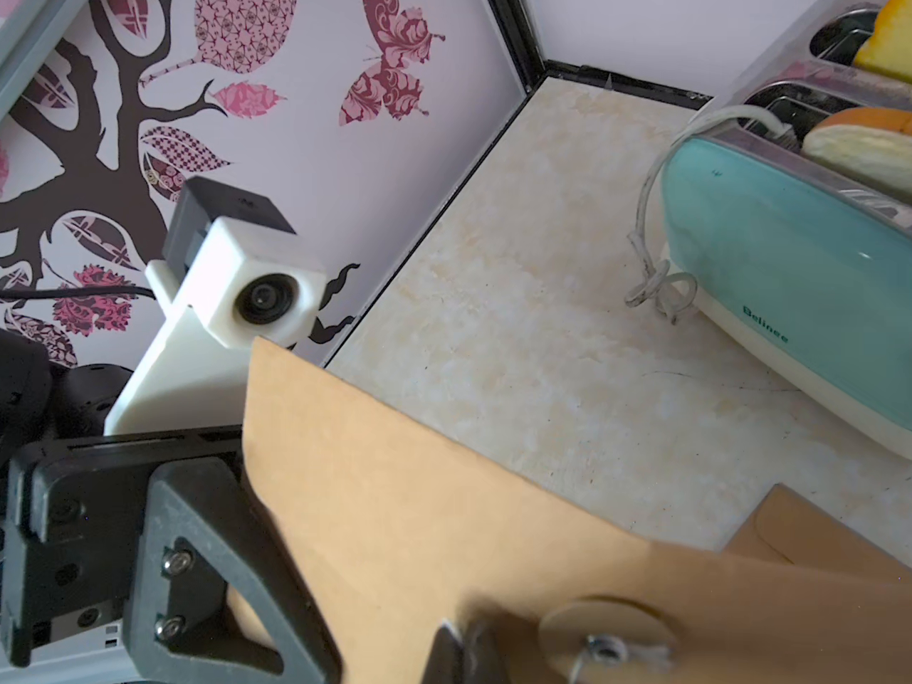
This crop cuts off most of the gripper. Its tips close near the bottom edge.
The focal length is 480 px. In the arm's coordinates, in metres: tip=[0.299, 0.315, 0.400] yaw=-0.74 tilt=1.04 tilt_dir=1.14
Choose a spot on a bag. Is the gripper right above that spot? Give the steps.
Bag: pixel (421, 500)
Where the gripper would land: (673, 660)
Offset right in the image ≈ -0.005 m
Offset up in the image ≈ 0.026 m
Image right, in the arm's axes = (cos(yaw), sin(yaw)) = (cos(-0.74), sin(-0.74)) = (0.738, -0.674)
Image up, in the arm's axes = (-sin(yaw), cos(yaw)) = (0.674, 0.738)
Move = offset right × image right + offset up × image up = -0.005 × (0.738, -0.674) + 0.026 × (0.674, 0.738) = (0.014, 0.023) m
Target = tip + move = (0.299, 0.315) + (0.014, 0.023) = (0.313, 0.338) m
Distance to move = √(0.014² + 0.023²) = 0.027 m
Lined up (within 0.02 m)? 0.027 ≥ 0.02, so no
